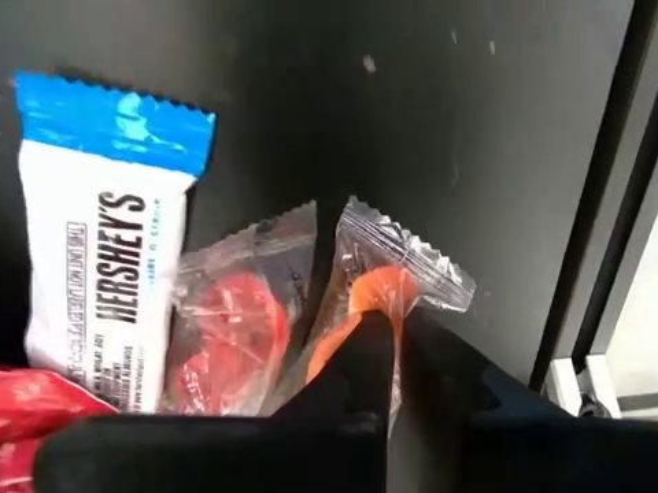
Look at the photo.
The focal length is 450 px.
which of point column 346, row 252 and point column 73, row 189 does the camera see from farther away -> Point column 346, row 252.
What depth does the camera see the orange candy near column 374, row 296 at? (Unit: m) -> About 0.103 meters.
So how far away from us is point column 602, row 160 in this picture? (Unit: m) -> About 0.107 meters.
Which one is more distant from the lens: point column 521, row 325 or point column 361, row 344? -> Point column 521, row 325.
Please tell me the depth of point column 391, row 195 as seen from the camera. (Unit: m) -> About 0.103 meters.
What's the depth to point column 477, row 371? (Unit: m) -> About 0.070 meters.
